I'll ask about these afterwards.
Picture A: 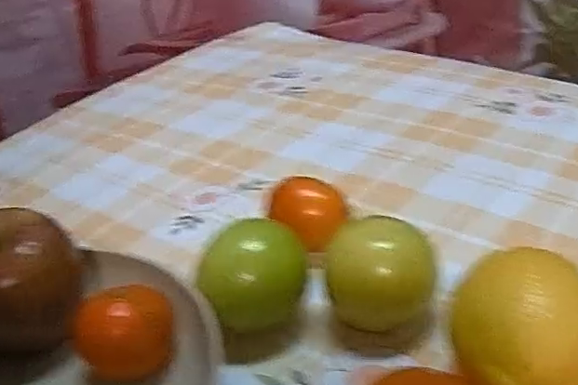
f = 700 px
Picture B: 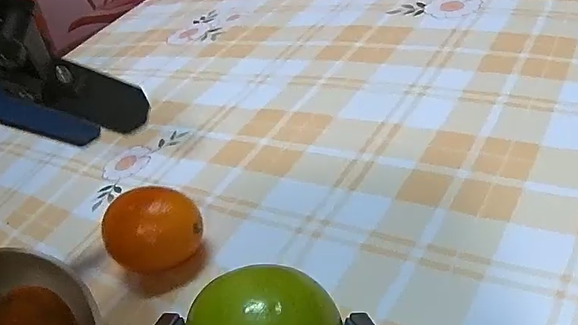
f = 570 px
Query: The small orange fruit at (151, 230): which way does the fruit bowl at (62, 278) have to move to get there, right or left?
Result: right
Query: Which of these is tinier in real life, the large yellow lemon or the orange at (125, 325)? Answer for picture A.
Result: orange
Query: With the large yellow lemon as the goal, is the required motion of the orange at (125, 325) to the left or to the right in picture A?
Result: right
